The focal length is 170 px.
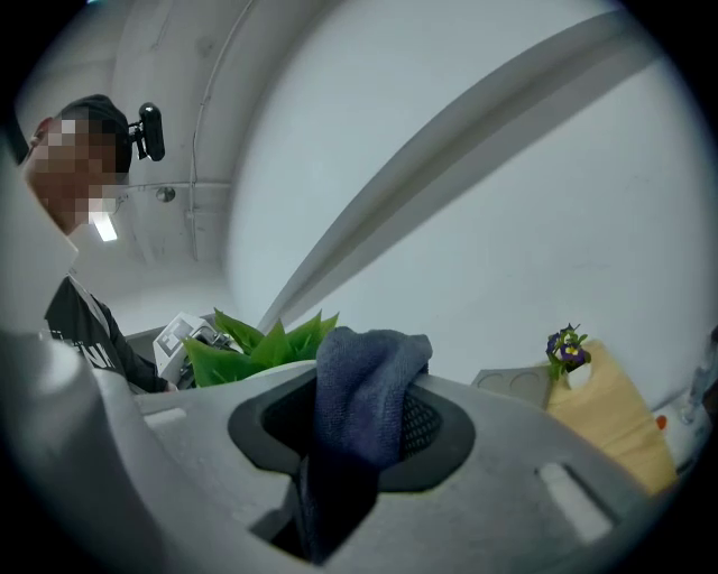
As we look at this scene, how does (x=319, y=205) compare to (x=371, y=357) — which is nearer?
(x=371, y=357)

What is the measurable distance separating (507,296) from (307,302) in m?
1.016

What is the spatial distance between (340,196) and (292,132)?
56.2 cm

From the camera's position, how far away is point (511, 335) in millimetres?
400

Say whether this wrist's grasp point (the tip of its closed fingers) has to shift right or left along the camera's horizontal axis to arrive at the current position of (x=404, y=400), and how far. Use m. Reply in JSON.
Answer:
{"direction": "right", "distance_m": 0.031}

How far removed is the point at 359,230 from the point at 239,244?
1447mm

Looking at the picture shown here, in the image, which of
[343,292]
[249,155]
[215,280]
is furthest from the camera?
[215,280]

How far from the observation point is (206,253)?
2279 millimetres

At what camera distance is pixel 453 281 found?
0.496m

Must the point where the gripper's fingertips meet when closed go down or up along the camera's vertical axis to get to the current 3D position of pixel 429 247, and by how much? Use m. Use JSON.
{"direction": "up", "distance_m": 0.174}

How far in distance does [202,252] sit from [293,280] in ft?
8.524

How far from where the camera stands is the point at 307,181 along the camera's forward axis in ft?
2.064

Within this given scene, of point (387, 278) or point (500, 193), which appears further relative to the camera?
point (387, 278)

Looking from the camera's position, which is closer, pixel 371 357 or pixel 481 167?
pixel 371 357

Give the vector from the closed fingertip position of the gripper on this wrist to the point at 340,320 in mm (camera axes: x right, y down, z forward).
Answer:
(-85, 143, 787)

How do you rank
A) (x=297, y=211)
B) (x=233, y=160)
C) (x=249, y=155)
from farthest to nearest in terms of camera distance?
(x=233, y=160), (x=249, y=155), (x=297, y=211)

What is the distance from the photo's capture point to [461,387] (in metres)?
0.067

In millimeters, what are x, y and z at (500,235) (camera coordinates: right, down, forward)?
(401, -134, 381)

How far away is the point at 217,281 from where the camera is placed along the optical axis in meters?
2.418

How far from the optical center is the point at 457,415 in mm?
50

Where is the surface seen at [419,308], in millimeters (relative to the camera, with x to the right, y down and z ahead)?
(225, 92, 594)

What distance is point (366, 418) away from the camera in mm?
74

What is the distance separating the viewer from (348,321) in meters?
0.852

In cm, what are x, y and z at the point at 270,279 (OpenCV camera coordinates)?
(-57.0, -2.7, 104.3)

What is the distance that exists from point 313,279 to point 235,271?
1527 mm

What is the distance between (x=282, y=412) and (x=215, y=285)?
333.5cm

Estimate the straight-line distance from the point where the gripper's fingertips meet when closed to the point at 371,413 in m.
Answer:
0.038
